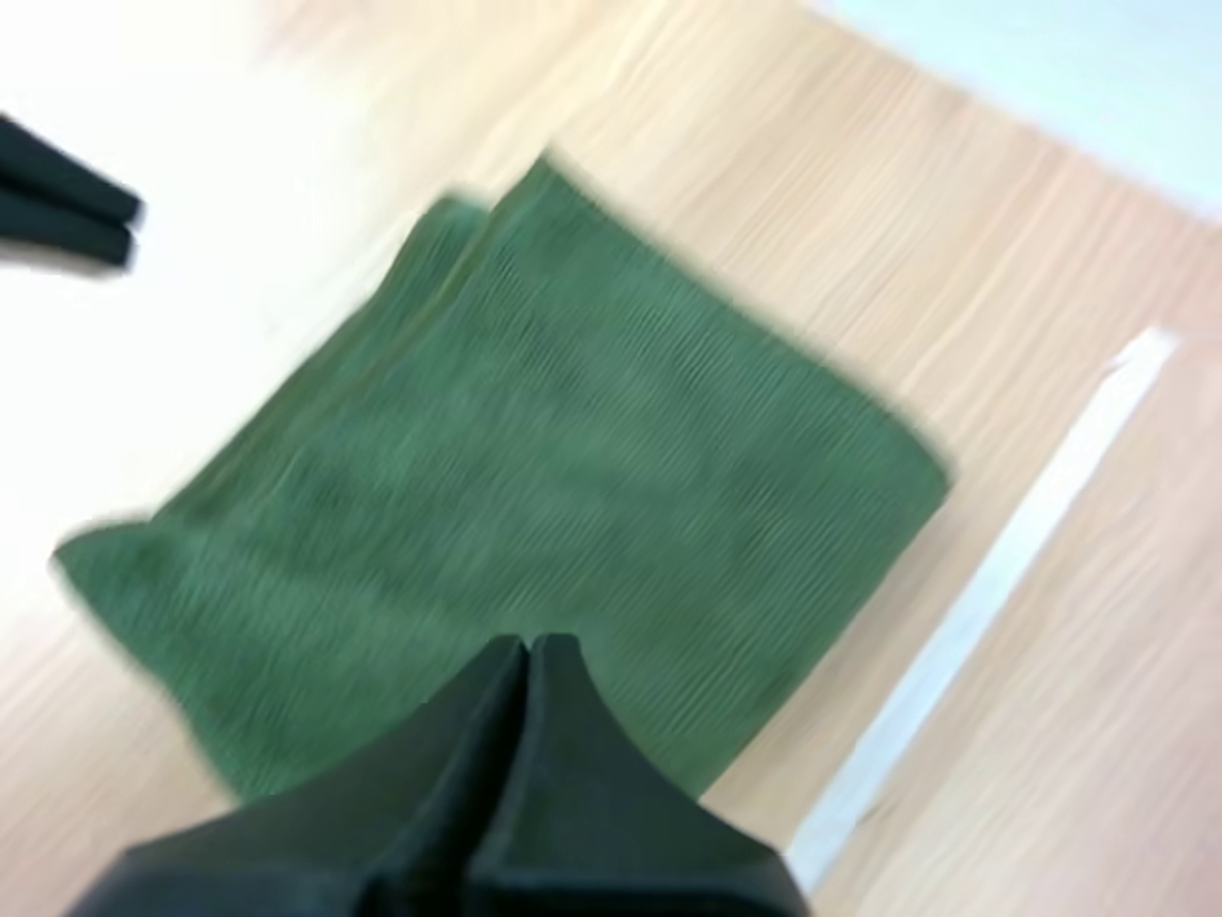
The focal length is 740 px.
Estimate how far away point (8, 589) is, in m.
0.23
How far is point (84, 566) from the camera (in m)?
0.21
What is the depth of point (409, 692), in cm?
19.9
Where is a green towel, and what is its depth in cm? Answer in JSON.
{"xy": [548, 438], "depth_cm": 22.4}
